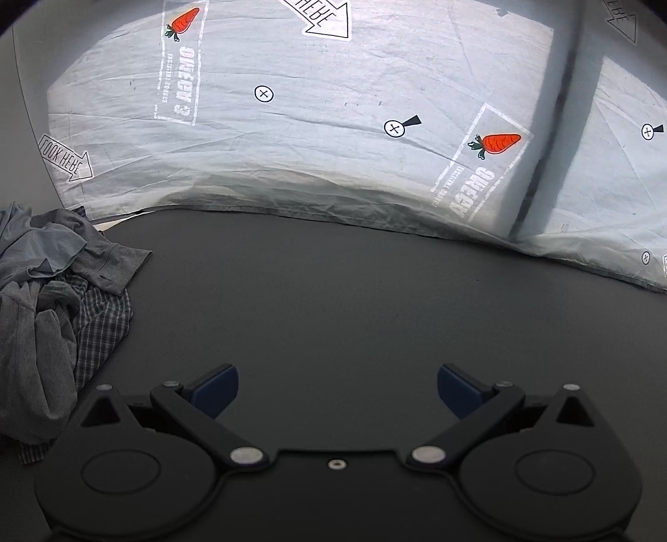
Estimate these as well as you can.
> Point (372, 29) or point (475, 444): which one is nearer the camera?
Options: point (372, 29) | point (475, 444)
point (475, 444)
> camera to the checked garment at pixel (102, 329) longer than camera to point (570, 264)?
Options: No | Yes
No
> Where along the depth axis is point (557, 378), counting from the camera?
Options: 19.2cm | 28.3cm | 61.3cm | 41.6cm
28.3cm
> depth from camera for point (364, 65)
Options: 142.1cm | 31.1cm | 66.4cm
31.1cm
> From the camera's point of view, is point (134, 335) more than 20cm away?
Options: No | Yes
Yes
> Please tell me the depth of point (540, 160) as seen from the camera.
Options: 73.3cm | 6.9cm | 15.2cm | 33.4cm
33.4cm
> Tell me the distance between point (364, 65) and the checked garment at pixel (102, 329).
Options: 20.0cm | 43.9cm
43.9cm
